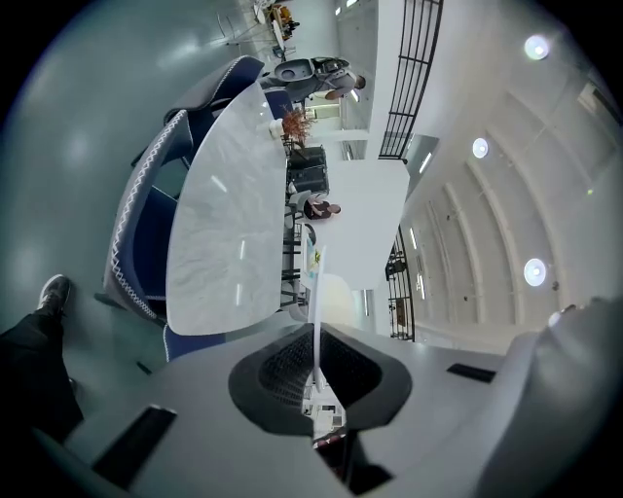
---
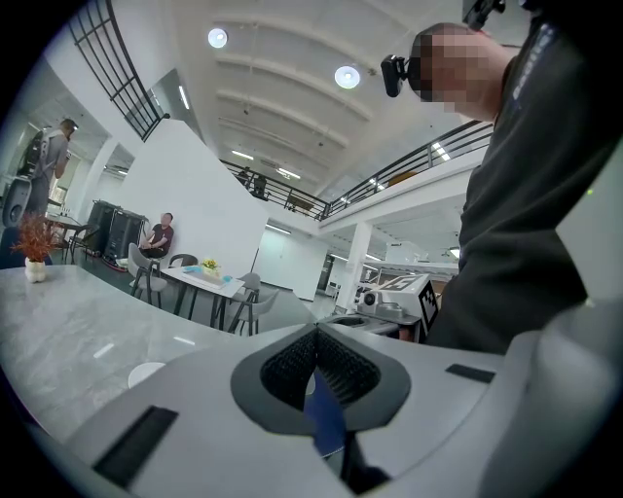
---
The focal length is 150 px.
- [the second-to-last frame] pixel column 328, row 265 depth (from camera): 3.4 meters.
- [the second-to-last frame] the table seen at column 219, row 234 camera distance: 0.4 meters.
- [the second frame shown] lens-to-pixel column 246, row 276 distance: 2.2 meters.
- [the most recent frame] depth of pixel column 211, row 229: 2.7 meters.
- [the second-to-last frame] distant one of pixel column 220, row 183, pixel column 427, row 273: Pixel column 427, row 273.
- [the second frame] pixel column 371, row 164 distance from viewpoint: 4.1 meters.
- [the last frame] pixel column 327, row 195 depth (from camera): 6.6 meters.
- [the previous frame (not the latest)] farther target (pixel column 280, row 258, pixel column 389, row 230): Pixel column 389, row 230.
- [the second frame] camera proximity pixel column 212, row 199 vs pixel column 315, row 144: Pixel column 212, row 199.
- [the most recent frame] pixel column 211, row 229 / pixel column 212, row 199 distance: 0.6 meters.
